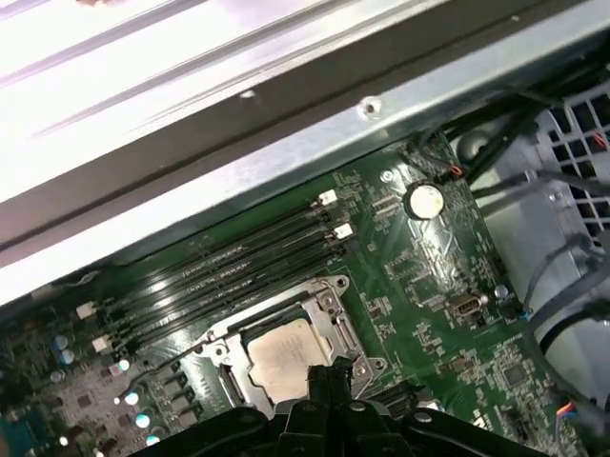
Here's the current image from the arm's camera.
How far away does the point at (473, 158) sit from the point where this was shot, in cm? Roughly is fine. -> approx. 25 centimeters
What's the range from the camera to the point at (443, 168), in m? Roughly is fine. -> approx. 0.23 meters
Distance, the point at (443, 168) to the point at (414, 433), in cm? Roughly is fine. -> approx. 17 centimeters
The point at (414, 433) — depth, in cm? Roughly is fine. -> approx. 10 centimeters
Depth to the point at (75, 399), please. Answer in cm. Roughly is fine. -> approx. 22 centimeters
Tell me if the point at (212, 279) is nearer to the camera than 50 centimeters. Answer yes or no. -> yes
